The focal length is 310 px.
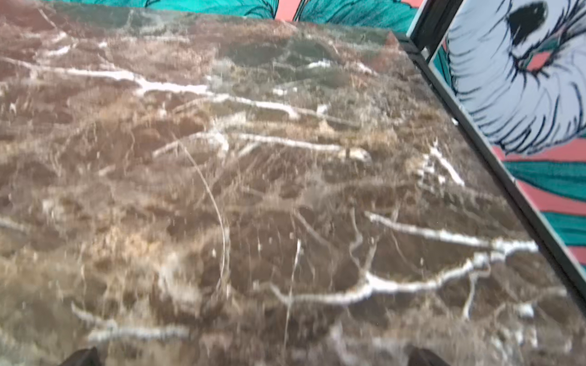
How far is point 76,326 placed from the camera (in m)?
0.14

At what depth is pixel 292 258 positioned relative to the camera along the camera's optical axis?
18.9 centimetres

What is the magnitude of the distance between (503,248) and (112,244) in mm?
254

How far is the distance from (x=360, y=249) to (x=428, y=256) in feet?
0.15

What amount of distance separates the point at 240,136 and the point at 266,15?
0.814ft

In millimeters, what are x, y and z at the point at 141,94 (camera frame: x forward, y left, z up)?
(252, 132, 72)

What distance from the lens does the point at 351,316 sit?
0.577 ft

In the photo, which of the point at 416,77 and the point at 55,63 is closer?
the point at 55,63

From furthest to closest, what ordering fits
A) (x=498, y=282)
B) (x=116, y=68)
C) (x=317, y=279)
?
(x=116, y=68)
(x=498, y=282)
(x=317, y=279)

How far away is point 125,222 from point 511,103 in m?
0.39

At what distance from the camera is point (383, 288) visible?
191mm

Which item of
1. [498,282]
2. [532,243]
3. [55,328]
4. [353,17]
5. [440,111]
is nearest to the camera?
[55,328]

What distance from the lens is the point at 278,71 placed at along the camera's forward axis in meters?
0.32

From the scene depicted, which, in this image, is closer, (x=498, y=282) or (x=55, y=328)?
(x=55, y=328)

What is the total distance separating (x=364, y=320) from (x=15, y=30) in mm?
391

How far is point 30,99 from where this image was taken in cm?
22.1

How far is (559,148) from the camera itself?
313 mm

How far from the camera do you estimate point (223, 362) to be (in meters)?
0.15

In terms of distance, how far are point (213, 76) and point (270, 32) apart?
0.370 ft

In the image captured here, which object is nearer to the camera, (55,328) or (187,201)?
(55,328)

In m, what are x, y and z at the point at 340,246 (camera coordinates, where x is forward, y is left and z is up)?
(0.203, -0.029, -0.038)

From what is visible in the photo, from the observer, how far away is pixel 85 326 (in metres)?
0.14

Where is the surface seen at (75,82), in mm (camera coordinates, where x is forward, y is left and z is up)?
(244, 188, 81)
